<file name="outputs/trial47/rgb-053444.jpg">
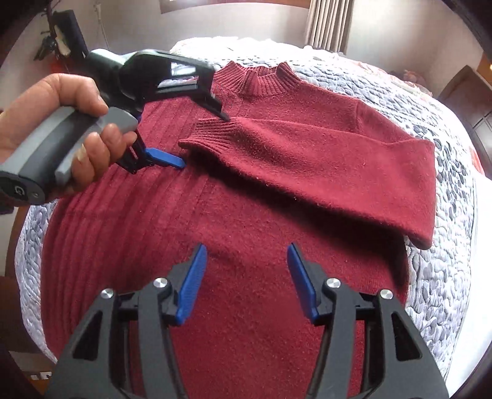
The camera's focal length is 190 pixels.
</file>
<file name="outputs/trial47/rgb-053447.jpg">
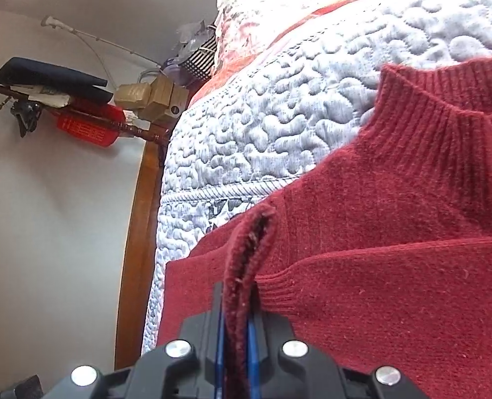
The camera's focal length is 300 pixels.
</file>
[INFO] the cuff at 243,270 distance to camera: 0.120 meters.
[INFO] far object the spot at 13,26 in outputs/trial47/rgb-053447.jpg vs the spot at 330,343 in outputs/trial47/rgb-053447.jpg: The spot at 13,26 in outputs/trial47/rgb-053447.jpg.
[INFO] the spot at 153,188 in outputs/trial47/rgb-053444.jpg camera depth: 0.202 meters.
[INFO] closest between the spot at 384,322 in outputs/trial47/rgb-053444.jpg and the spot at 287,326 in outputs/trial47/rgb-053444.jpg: The spot at 384,322 in outputs/trial47/rgb-053444.jpg.
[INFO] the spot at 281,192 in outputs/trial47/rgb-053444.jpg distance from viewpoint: 0.185 meters.
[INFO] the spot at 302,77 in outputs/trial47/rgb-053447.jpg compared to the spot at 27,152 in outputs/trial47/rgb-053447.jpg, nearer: The spot at 302,77 in outputs/trial47/rgb-053447.jpg.
